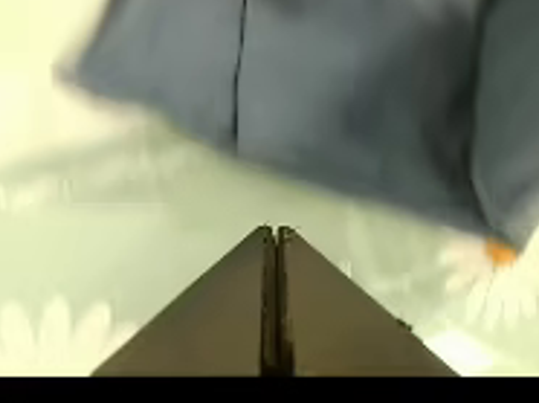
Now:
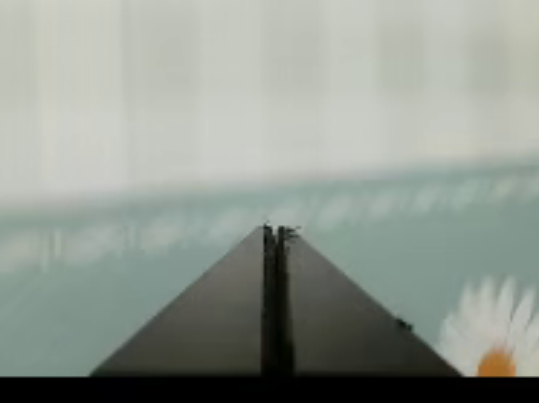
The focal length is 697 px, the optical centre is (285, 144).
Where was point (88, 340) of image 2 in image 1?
[114, 261]
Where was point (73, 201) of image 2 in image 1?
[82, 140]
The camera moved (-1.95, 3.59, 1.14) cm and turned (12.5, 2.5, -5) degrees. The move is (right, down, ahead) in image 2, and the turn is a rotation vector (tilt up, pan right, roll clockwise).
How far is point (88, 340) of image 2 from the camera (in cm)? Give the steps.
Same point in image 1: (114, 261)
Lens distortion: small
Without the rotation = (114, 261) rotated by (-12.5, -2.5, 5) degrees = (52, 410)
Shift in y = 410 - 340 = 70 px
Pixels from centre = 410 - 144 = 266 px
Depth = (focal length · move down - pixels from centre · move ahead) / shift = (697 · 3.59 - 266 · 1.14) / 70 = (2502.23 - 303.24) / 70 = 2198.99 / 70 = 31.4 cm
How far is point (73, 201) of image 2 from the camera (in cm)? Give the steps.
Same point in image 1: (82, 140)
Lens distortion: small
Without the rotation = (82, 140) rotated by (-12.5, -2.5, 5) degrees = (38, 275)
Shift in y = 275 - 201 = 74 px
Pixels from centre = 275 - 144 = 131 px
Depth = (focal length · move down - pixels from centre · move ahead) / shift = (697 · 3.59 - 131 · 1.14) / 74 = (2502.23 - 149.34) / 74 = 2352.89 / 74 = 31.8 cm
